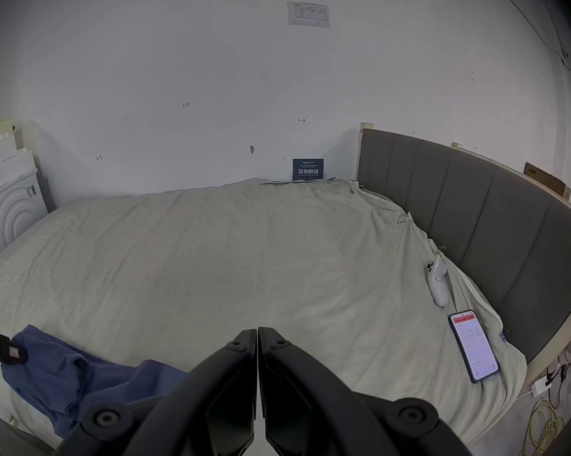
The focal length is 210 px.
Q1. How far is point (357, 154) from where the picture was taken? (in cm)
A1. 117.1 centimetres

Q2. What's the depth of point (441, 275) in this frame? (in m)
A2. 0.425 metres

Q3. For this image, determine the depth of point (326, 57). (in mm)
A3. 901 millimetres

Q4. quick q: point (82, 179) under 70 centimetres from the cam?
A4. nope

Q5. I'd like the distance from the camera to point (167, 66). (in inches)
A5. 31.4 inches

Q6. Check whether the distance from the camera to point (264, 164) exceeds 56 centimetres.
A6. yep

